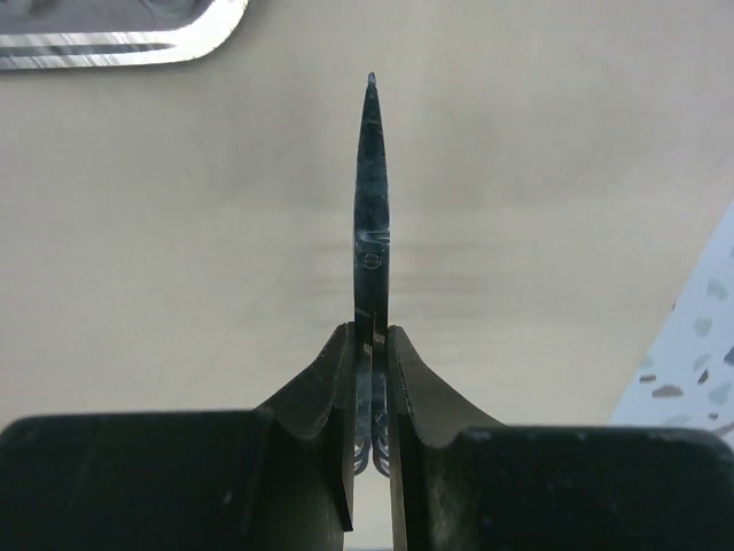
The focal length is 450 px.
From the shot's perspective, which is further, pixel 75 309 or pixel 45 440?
pixel 75 309

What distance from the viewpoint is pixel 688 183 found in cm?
19.4

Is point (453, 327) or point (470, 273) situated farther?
point (453, 327)

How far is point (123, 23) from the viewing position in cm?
14.4

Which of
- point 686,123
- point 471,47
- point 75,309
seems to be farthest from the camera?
point 75,309

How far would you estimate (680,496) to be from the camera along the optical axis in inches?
1.18

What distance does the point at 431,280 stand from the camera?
8.51 inches

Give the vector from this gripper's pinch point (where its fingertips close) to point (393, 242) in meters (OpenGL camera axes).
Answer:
(0.009, 0.036, -0.052)

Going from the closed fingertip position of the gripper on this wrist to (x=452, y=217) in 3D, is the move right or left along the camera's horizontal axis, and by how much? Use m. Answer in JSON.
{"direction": "right", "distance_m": 0.034}

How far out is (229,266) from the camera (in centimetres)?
20.4

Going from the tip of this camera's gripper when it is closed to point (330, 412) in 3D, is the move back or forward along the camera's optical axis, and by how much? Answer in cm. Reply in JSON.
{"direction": "back", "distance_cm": 7.2}

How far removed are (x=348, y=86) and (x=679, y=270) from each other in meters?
0.18

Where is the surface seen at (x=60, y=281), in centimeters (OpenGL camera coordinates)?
(-14.5, 0.0, -20.4)

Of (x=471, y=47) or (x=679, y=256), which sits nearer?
(x=471, y=47)

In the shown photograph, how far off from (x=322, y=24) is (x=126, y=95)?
74 millimetres

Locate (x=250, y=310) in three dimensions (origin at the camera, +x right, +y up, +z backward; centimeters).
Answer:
(-6.1, -1.4, -22.0)

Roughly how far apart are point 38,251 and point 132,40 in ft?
0.35

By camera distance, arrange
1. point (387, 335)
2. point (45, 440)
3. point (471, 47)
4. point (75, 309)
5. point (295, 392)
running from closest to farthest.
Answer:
point (45, 440) → point (295, 392) → point (387, 335) → point (471, 47) → point (75, 309)

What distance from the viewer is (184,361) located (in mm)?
238

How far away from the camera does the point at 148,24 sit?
5.70 inches

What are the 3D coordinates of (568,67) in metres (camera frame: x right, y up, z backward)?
(0.070, 0.078, -0.163)

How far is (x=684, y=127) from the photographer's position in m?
0.18

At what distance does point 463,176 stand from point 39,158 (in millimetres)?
165

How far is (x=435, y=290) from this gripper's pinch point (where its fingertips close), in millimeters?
78

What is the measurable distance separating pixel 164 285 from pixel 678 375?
297mm

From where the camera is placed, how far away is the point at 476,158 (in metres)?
0.18

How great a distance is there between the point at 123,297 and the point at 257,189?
89mm
